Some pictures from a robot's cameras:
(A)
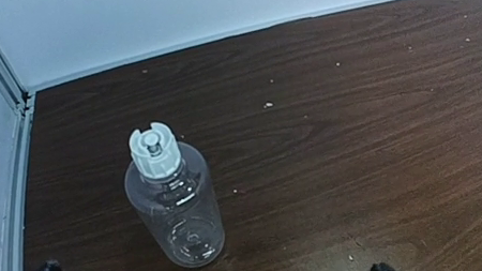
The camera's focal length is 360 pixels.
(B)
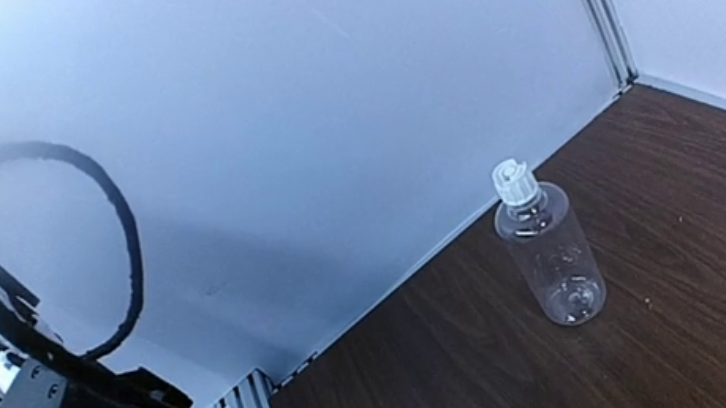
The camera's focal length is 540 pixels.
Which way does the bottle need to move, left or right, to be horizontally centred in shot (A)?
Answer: right
